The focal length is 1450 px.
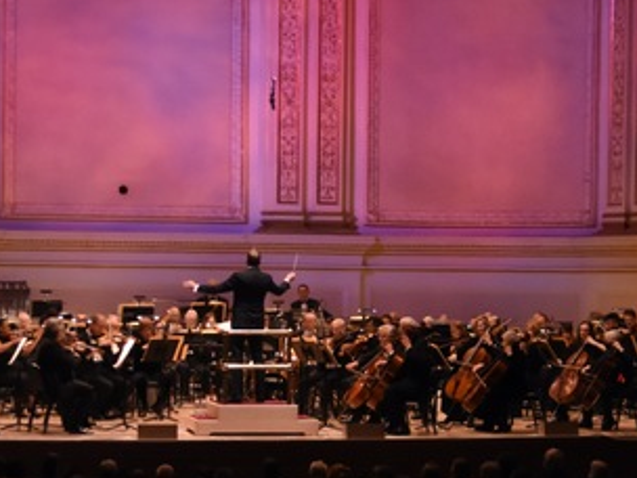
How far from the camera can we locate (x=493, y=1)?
20.4 metres

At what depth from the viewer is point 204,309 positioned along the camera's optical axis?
1674 centimetres

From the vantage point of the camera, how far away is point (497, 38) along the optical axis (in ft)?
66.8

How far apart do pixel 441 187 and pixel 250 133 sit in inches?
109

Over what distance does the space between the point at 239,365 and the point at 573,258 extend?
23.7ft

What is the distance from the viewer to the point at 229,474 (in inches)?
294

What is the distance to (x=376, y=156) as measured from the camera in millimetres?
20229

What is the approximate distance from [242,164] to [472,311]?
3.78m

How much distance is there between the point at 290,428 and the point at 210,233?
7.63 metres

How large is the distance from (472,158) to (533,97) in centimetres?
118

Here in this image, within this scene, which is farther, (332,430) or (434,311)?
(434,311)

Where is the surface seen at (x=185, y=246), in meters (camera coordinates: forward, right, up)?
(19.43, -1.78, -0.10)

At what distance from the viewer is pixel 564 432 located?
40.9ft

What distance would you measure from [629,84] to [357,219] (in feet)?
13.3

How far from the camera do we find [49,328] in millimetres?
13188

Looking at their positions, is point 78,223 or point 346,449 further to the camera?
point 78,223

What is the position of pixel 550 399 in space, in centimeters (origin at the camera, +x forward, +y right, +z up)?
(1431, 228, -158)

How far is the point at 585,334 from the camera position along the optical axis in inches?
553

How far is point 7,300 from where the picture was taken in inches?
729

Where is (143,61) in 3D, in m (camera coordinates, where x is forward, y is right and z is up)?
(20.03, -2.41, 2.44)

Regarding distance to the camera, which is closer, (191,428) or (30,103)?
(191,428)
